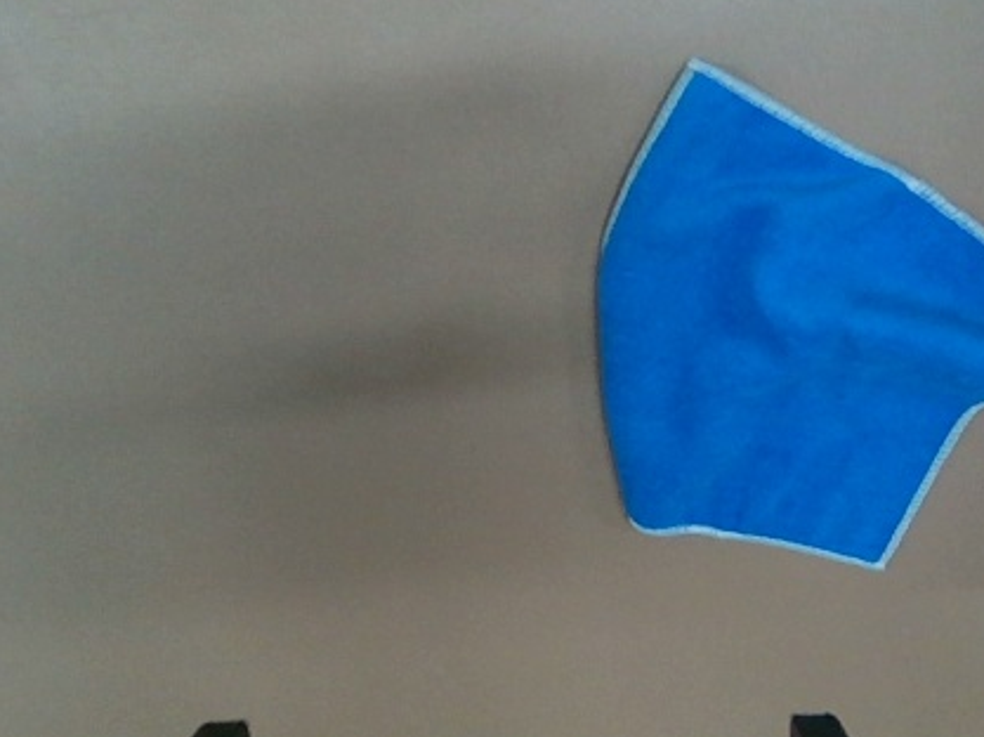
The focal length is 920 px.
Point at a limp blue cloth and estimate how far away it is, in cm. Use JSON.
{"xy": [808, 317], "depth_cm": 44.8}
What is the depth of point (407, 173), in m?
0.447
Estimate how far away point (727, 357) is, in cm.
47.1
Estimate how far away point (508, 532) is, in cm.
53.0
